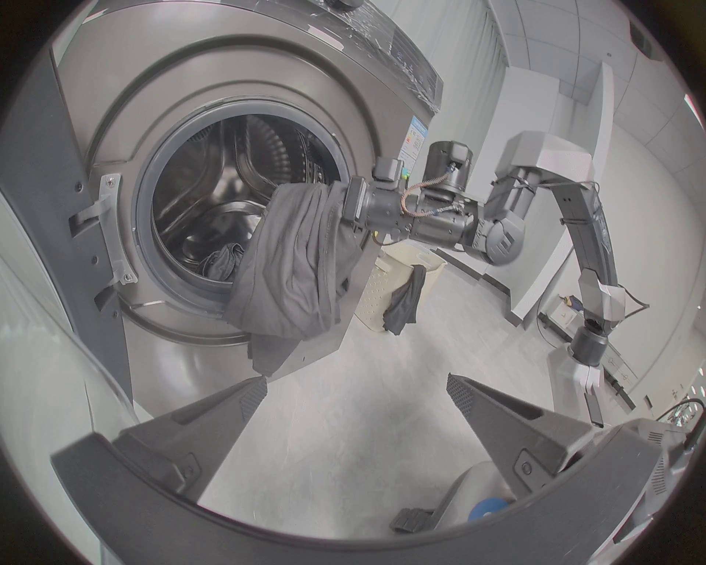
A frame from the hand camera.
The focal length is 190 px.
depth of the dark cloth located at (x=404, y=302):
66 cm
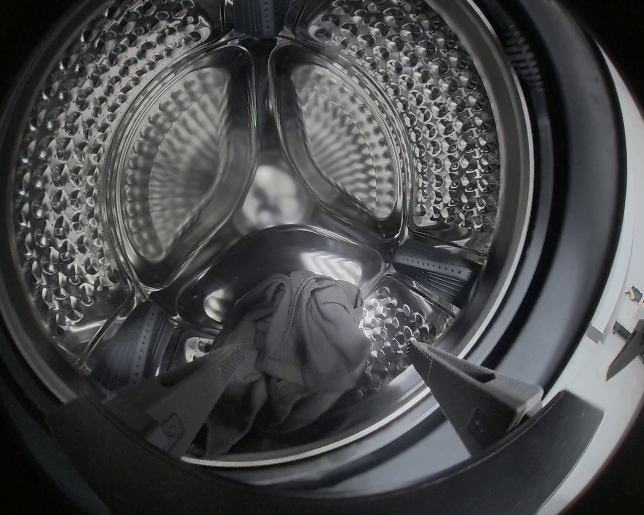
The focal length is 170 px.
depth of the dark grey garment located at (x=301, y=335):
14 cm
